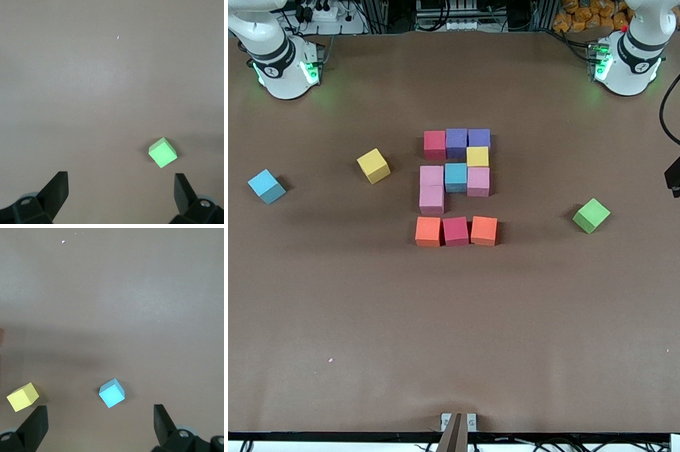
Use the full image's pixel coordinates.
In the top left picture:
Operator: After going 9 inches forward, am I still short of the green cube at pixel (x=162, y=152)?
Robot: Yes.
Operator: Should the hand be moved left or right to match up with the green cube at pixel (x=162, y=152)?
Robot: Right.
